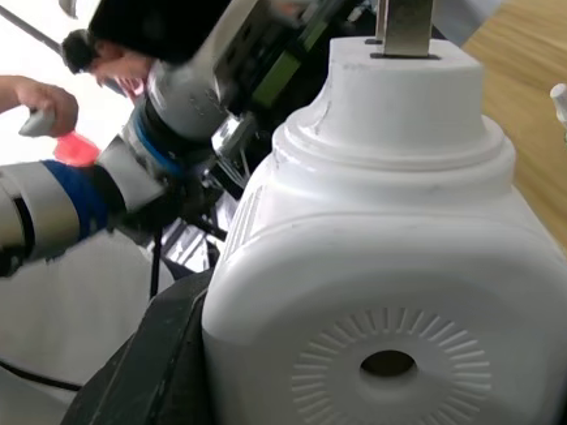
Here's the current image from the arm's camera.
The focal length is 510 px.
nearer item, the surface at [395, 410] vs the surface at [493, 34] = the surface at [395, 410]
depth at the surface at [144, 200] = 14.4 inches
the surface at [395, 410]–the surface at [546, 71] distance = 20.3 inches
